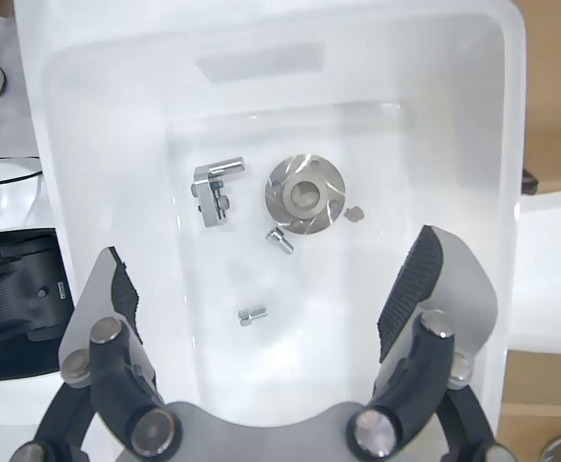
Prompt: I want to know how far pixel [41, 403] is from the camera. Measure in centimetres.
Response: The depth is 60 cm.

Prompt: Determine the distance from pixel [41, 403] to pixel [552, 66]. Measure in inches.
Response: Around 37 in.

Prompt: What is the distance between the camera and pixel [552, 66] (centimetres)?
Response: That's 18 cm.

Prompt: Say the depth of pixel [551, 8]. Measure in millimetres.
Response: Its depth is about 172 mm.

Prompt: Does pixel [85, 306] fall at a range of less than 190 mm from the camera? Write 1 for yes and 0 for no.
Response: 1

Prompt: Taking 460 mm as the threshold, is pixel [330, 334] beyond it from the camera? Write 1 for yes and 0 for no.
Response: 0

